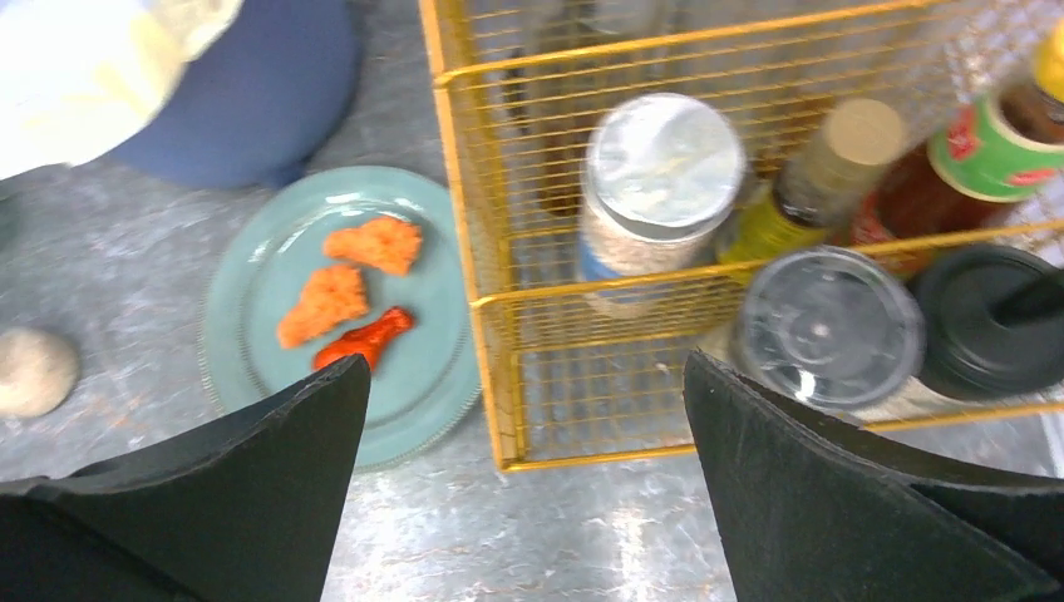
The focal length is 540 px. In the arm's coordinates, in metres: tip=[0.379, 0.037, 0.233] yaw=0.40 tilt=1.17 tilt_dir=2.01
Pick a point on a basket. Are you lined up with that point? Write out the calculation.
Basket: pixel (581, 369)
Where the gripper would land, going straight down: (556, 419)
Offset right in the picture ≈ 0.017 m
Offset up in the picture ≈ 0.033 m
Picture right, in the arm's axes = (cos(yaw), sin(yaw)) = (cos(0.40), sin(0.40)) = (0.921, 0.389)
Picture up, in the arm's axes = (-sin(yaw), cos(yaw)) = (-0.389, 0.921)
Move = offset right × picture right + offset up × picture up = 0.017 × (0.921, 0.389) + 0.033 × (-0.389, 0.921) = (0.003, 0.037) m
Goal = tip + move = (0.379, 0.037) + (0.003, 0.037) = (0.382, 0.074) m
Distance to move = √(0.003² + 0.037²) = 0.037 m
Lined up (within 0.02 m)? 0.037 ≥ 0.02, so no
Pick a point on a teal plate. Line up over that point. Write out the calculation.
Teal plate: pixel (427, 379)
Where the gripper would land, going straight down: (556, 419)
Offset right in the picture ≈ -0.087 m
Offset up in the picture ≈ 0.026 m
Picture right, in the arm's axes = (cos(yaw), sin(yaw)) = (cos(0.40), sin(0.40)) = (0.921, 0.389)
Picture up, in the arm's axes = (-sin(yaw), cos(yaw)) = (-0.389, 0.921)
Move = offset right × picture right + offset up × picture up = -0.087 × (0.921, 0.389) + 0.026 × (-0.389, 0.921) = (-0.090, -0.010) m
Goal = tip + move = (0.379, 0.037) + (-0.090, -0.010) = (0.289, 0.027) m
Distance to move = √((-0.090)² + (-0.010)²) = 0.091 m
Lined up to begin with (within 0.02 m)? 0.091 ≥ 0.02, so no
